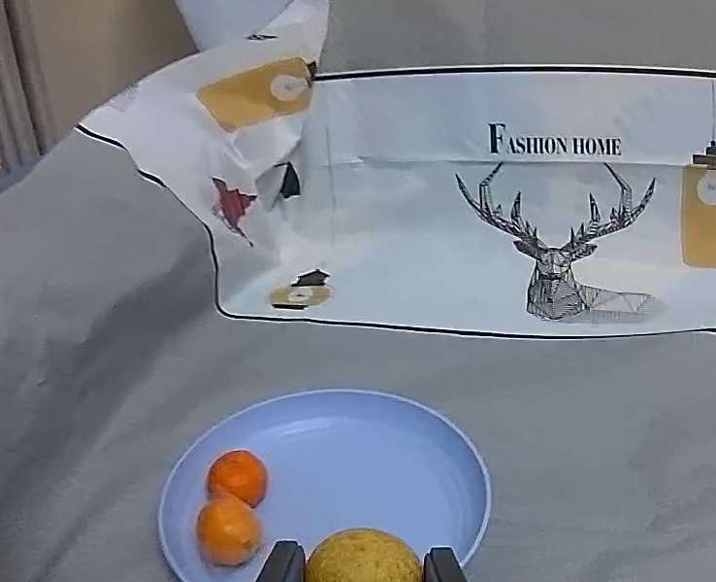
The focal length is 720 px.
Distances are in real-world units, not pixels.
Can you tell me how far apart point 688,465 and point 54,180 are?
517 millimetres

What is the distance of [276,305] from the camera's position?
67.4 centimetres

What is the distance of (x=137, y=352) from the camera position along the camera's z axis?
54.4 cm

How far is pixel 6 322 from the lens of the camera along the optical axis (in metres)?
0.426

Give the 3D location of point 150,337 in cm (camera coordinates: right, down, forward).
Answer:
(-16.4, 3.4, 56.1)

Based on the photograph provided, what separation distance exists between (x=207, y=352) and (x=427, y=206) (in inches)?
10.76

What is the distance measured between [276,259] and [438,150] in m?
0.199

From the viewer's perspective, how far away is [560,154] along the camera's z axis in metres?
0.681

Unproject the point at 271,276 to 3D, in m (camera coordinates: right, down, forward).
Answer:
(-0.087, -0.015, 0.730)

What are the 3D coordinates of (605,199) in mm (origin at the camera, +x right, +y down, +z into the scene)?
(241, -94, 682)

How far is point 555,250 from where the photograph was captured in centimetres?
69.0

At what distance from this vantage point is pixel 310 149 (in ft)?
2.466

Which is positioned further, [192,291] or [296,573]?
[192,291]

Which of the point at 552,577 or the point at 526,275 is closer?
the point at 552,577

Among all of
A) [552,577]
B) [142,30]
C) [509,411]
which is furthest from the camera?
[142,30]

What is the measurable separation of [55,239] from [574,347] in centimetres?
40.9

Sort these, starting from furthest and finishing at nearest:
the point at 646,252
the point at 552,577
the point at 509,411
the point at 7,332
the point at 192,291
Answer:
1. the point at 646,252
2. the point at 192,291
3. the point at 509,411
4. the point at 7,332
5. the point at 552,577

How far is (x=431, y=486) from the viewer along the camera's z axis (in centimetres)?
43.9

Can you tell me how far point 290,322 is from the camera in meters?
0.642

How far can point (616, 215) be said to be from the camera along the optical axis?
0.682m

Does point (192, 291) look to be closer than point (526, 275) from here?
Yes

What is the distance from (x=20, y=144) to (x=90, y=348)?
70.2 cm

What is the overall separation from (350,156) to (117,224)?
28.0 cm
